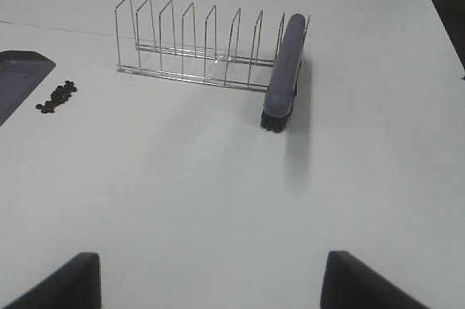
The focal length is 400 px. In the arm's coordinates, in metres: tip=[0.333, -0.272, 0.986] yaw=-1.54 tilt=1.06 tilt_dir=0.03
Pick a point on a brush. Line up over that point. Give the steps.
Brush: pixel (282, 71)
Spot straight below the gripper: below the picture
Error right in the picture ≈ 0.102 m
Error up in the picture ≈ 0.377 m
Picture right, in the arm's axes = (cos(yaw), sin(yaw)) = (cos(-1.54), sin(-1.54)) = (0.031, -1.000)
Picture up, in the arm's axes = (-sin(yaw), cos(yaw)) = (1.000, 0.031)
Move = error right · picture right + error up · picture up = 0.102 · (0.031, -1.000) + 0.377 · (1.000, 0.031) = (0.380, -0.090) m
Target = tip + move = (0.333, -0.272) + (0.380, -0.090) = (0.713, -0.362) m
Distance to move = √(0.380² + (-0.090)²) = 0.391 m
Lined up before the move (within 0.02 m)? 0.391 ≥ 0.02, so no
